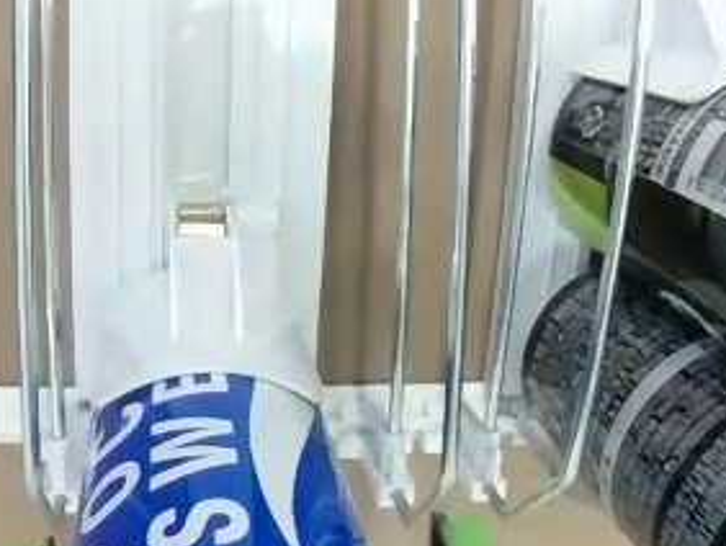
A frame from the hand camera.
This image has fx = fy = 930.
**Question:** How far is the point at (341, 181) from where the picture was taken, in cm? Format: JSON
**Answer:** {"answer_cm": 24}

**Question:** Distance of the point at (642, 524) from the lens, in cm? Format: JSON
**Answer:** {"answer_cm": 19}

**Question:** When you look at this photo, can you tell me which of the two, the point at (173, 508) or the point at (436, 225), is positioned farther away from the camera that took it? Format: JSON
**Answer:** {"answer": "point at (436, 225)"}

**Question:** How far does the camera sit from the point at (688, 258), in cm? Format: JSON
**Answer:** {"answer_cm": 17}

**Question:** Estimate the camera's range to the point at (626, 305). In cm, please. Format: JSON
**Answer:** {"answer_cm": 22}

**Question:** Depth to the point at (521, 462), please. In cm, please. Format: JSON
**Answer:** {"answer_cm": 28}

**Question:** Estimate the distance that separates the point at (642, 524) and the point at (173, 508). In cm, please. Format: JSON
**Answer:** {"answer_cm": 11}

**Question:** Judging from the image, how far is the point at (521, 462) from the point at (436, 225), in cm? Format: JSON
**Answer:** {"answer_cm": 8}

